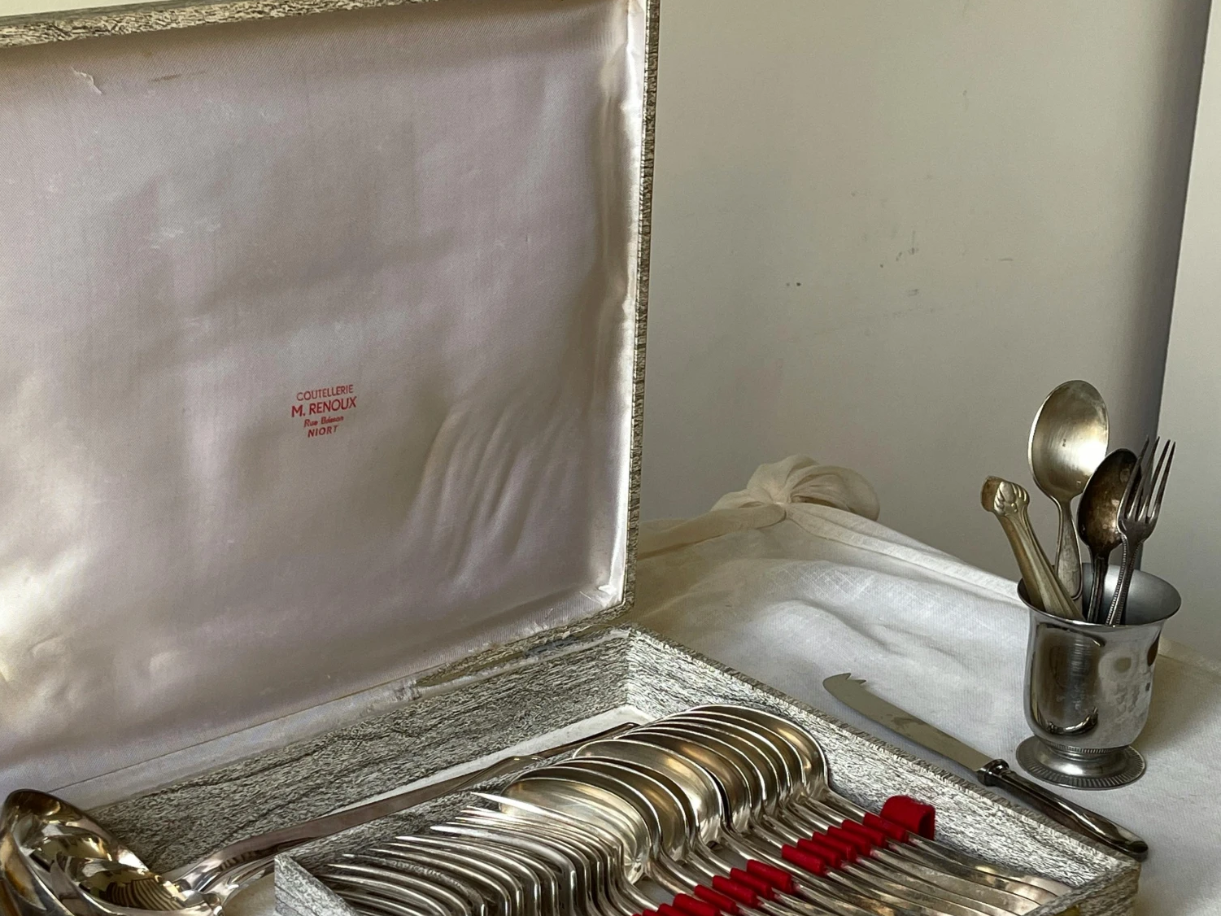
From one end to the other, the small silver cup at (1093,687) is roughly 11 cm.
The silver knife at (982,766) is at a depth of 133 cm.
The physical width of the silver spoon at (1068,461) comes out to 3 cm.
